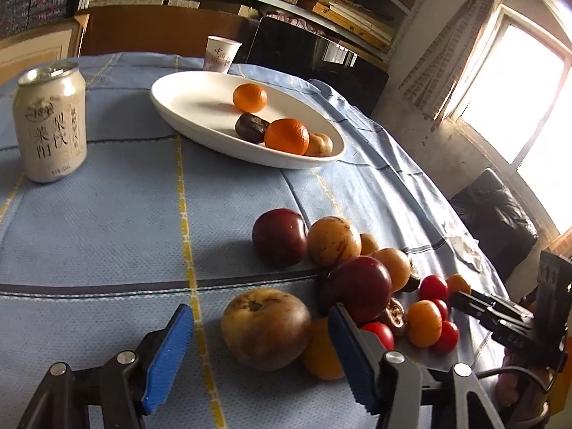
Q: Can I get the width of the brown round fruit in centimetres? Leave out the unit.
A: 4.3
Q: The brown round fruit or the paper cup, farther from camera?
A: paper cup
